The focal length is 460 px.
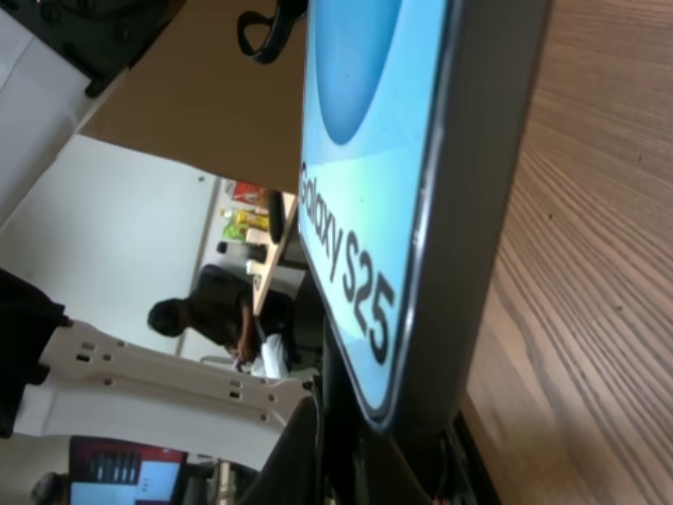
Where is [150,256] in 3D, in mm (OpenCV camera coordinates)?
(-1115, 20, 2734)

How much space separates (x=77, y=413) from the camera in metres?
0.298

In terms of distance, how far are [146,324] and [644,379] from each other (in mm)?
2957

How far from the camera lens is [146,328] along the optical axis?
9.431ft

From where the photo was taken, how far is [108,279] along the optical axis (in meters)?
2.730

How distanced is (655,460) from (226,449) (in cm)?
28.2

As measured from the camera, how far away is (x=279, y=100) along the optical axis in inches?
28.50

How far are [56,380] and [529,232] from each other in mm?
382

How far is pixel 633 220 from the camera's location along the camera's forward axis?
30.8 cm

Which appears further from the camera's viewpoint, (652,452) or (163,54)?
(163,54)

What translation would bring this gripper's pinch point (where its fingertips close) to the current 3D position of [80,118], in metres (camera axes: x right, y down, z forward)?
(-0.116, -0.095, 0.109)

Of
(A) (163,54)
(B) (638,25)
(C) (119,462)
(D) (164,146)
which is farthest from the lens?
(C) (119,462)

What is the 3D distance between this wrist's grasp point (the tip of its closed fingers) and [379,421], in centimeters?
5.0

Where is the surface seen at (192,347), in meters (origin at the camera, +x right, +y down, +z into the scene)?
(-1.004, 0.661, 3.185)

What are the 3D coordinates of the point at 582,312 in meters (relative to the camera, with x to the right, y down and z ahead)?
(0.182, 0.044, 0.333)

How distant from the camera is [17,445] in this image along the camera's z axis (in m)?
3.000

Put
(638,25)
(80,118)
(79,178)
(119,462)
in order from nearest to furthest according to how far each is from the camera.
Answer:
(80,118) → (638,25) → (119,462) → (79,178)

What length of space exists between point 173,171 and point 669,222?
103.69 inches

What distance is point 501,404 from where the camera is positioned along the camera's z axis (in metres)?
0.397

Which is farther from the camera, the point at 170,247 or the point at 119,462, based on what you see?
the point at 170,247

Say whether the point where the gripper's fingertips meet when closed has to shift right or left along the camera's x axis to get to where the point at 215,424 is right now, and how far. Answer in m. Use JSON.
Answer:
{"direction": "left", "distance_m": 0.088}

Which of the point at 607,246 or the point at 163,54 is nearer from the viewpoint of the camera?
the point at 607,246

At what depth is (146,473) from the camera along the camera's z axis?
5.088 ft

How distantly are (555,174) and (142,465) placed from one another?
1626 mm

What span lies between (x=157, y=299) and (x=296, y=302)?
0.874 metres

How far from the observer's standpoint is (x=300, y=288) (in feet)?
9.207

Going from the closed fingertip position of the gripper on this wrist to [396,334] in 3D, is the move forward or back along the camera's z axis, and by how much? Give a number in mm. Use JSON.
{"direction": "back", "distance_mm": 52}
